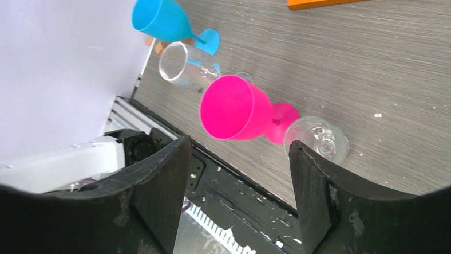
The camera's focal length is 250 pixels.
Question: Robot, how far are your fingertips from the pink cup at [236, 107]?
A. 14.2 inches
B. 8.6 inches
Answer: B.

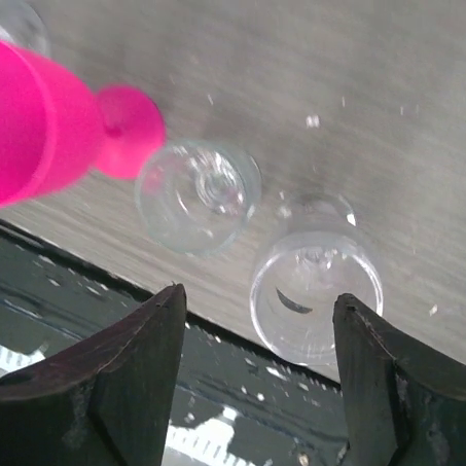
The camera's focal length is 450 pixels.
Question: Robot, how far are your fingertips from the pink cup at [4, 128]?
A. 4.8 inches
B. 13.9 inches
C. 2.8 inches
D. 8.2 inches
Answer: D.

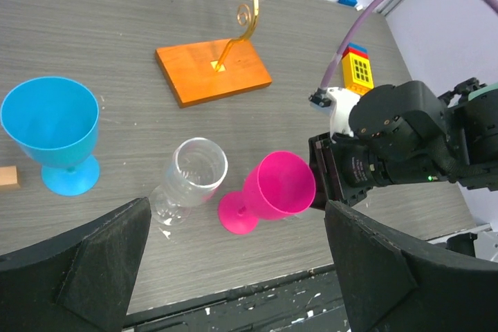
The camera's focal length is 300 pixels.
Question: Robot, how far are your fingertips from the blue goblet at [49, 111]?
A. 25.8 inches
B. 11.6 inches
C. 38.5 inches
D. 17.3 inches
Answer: B.

